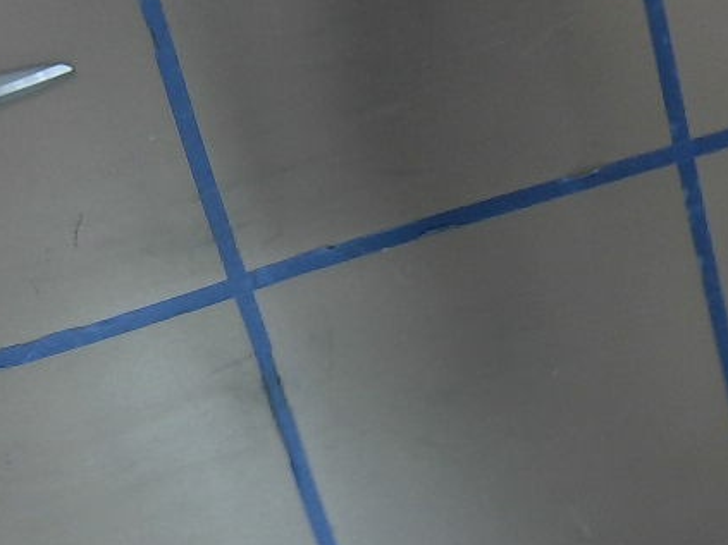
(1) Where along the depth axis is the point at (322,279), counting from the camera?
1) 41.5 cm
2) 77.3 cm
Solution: 1) 41.5 cm
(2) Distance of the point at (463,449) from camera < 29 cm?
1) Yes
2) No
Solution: 2) No
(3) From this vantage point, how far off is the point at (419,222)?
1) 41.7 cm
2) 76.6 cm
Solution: 1) 41.7 cm
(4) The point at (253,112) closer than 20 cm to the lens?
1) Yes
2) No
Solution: 2) No
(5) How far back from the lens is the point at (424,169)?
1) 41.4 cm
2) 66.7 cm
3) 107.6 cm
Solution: 1) 41.4 cm
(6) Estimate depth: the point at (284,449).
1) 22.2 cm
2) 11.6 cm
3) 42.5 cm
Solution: 3) 42.5 cm
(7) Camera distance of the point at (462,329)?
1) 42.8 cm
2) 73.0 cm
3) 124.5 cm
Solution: 1) 42.8 cm
